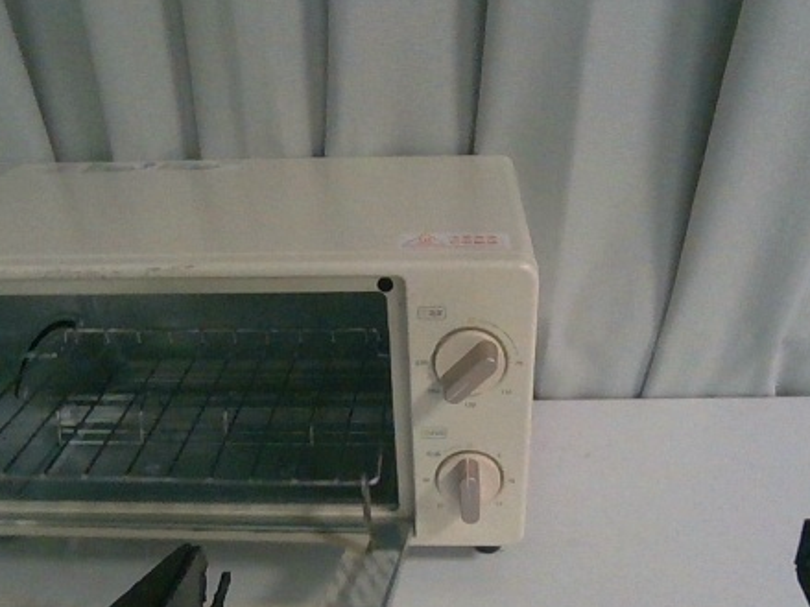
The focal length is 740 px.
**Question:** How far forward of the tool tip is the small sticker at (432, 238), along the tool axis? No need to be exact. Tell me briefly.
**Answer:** About 265 millimeters along the axis.

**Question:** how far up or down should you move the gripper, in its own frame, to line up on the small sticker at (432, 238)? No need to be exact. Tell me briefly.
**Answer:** Move 46 millimeters down.

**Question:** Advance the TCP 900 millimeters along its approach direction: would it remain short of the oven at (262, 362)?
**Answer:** no

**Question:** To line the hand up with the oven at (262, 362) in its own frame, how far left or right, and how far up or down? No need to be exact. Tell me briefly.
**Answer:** You'd move 119 millimeters left and 182 millimeters down.

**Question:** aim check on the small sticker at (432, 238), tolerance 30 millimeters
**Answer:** no

